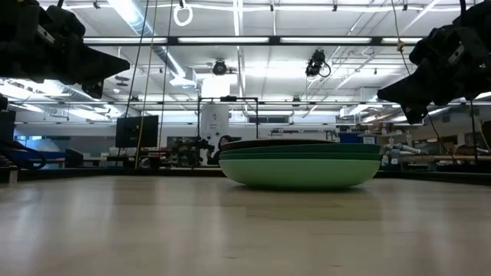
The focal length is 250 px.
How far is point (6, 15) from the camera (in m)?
0.37
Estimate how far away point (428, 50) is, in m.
0.40
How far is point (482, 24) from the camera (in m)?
0.38
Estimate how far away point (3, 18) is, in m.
0.37
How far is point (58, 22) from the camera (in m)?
0.38
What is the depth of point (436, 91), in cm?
35.8
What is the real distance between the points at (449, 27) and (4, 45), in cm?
65.4
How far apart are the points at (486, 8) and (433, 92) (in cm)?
15.5
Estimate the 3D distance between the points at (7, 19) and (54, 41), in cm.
10.0
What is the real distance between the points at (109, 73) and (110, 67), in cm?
1.5
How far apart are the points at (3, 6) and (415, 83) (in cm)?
62.4
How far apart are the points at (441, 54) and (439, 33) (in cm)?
3.2
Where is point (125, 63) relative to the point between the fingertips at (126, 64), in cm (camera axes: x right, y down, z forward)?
0.1, 0.0, -0.6
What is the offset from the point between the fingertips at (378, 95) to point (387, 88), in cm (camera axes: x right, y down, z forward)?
0.9, -1.0, -0.8
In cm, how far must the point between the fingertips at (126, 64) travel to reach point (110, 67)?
2.4
